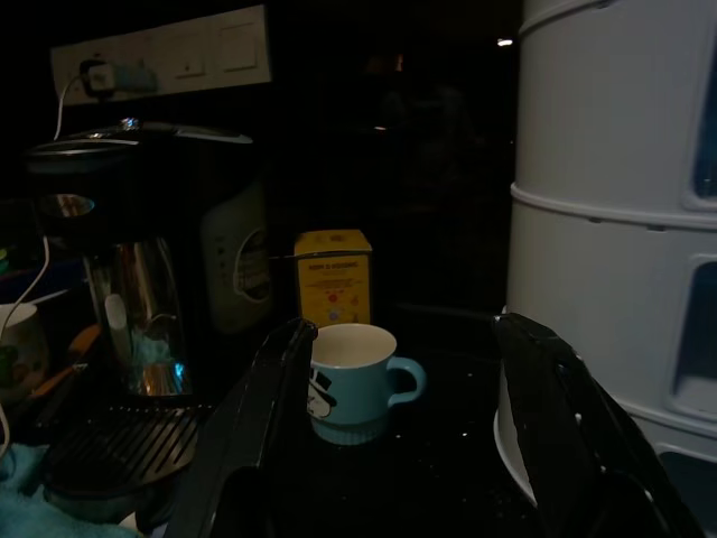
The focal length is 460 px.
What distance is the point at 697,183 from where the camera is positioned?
189 millimetres

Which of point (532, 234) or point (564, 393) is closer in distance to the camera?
point (564, 393)

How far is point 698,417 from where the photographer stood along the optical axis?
0.214m

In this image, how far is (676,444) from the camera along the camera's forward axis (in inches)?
8.72

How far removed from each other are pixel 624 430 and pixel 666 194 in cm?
16.7

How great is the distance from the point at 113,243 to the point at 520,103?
0.305 meters

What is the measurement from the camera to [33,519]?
283mm

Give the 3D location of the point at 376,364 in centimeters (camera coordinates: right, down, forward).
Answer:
(1.3, 7.9, 36.6)

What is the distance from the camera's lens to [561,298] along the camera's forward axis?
24.8 cm

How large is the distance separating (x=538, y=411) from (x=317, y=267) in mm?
366

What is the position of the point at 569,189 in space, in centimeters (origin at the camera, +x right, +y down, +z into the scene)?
(10.6, -3.9, 23.1)

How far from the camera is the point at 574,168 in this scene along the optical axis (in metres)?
0.227

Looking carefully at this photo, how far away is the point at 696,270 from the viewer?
0.196 meters

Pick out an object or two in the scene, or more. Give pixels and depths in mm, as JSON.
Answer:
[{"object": "blue cup", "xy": [355, 381], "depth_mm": 366}]

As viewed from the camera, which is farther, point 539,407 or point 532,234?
point 532,234

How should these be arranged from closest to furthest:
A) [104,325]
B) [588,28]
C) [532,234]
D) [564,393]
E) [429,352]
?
[564,393], [588,28], [532,234], [104,325], [429,352]

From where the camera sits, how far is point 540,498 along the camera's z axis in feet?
0.264

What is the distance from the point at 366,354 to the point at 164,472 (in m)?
0.180
